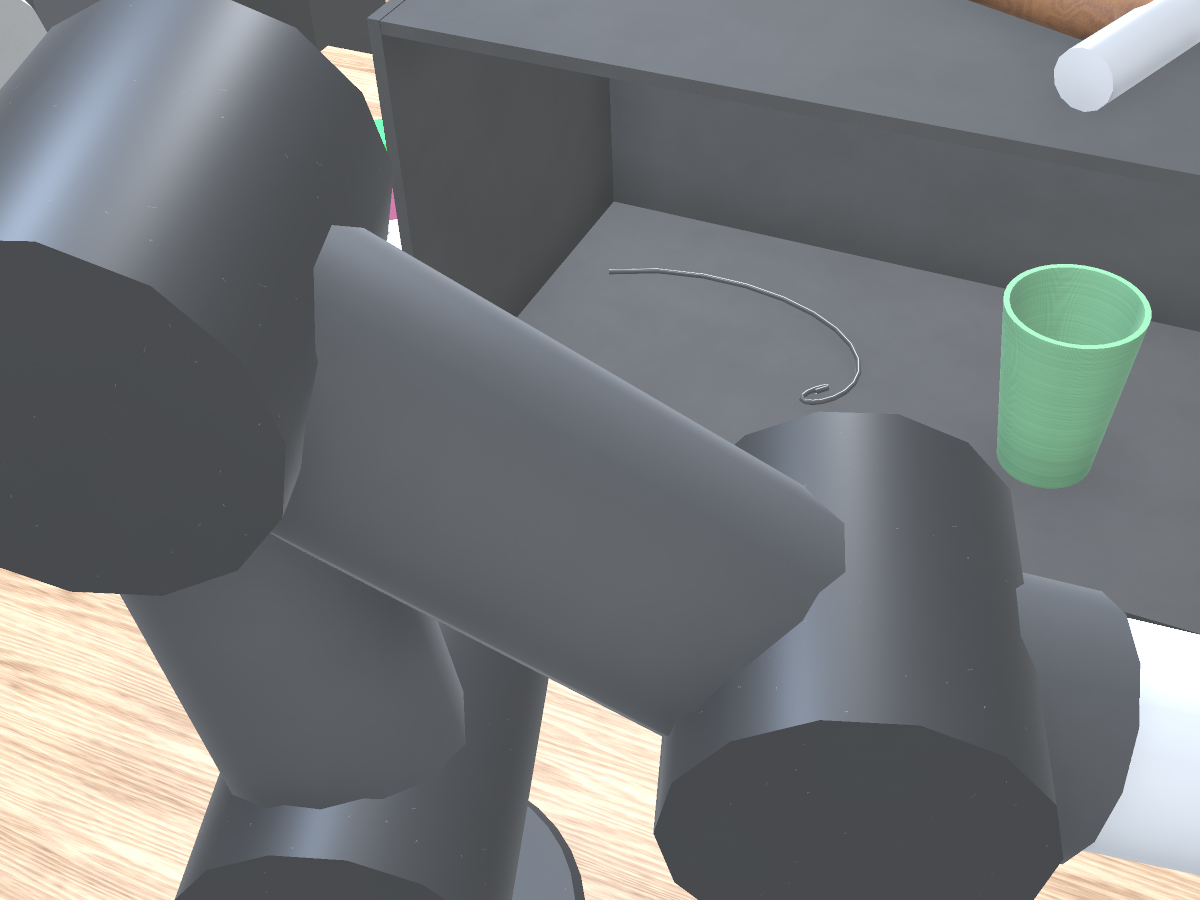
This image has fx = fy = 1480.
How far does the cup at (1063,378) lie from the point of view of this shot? About 722 millimetres.
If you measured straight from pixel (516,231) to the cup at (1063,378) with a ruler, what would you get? About 331 millimetres.
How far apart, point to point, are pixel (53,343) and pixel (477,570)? About 116 millimetres.
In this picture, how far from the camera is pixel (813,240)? About 953 millimetres.
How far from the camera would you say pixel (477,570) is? About 375 millimetres.
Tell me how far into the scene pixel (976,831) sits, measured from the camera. About 389 millimetres.
